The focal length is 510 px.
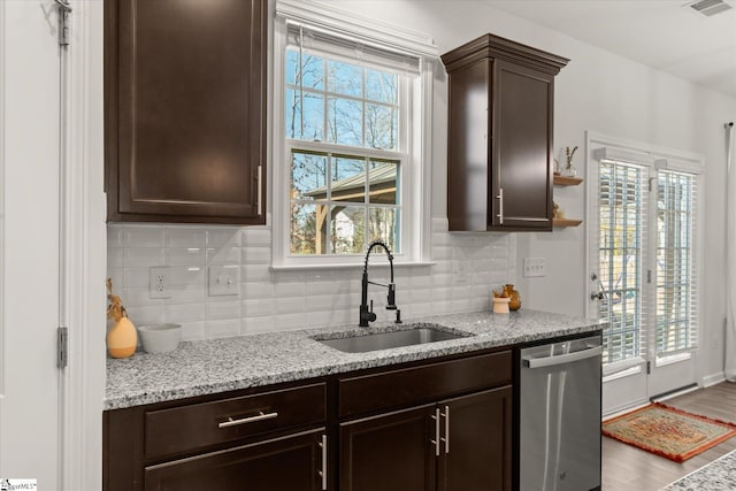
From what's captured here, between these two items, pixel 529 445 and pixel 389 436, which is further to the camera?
pixel 529 445

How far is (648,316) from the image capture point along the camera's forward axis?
14.3 ft

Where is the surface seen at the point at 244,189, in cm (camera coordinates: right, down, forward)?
(-47, -22, 195)

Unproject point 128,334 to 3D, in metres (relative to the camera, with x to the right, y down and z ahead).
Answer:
(-0.88, 0.32, 1.86)

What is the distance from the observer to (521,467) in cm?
238

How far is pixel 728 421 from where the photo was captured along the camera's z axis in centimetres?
390

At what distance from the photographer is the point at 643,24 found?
350 cm

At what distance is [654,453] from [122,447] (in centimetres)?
323

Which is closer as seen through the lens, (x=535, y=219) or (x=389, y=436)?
(x=389, y=436)

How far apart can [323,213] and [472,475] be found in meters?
1.43

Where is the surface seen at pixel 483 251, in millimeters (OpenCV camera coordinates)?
(720, 36, 3162)

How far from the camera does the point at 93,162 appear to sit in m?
1.47

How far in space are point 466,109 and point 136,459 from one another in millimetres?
2321

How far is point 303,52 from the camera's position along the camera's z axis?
2.54 m

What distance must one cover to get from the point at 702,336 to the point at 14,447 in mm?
5494

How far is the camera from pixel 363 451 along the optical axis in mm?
1884

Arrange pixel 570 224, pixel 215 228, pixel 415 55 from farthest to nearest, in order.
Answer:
1. pixel 570 224
2. pixel 415 55
3. pixel 215 228

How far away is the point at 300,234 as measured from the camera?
8.50 ft

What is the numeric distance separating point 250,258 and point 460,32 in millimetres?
1885

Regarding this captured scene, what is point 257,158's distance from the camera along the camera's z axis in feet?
6.48

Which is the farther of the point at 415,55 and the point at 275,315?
the point at 415,55

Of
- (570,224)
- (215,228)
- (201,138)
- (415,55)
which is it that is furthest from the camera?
(570,224)

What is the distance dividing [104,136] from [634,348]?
418 cm
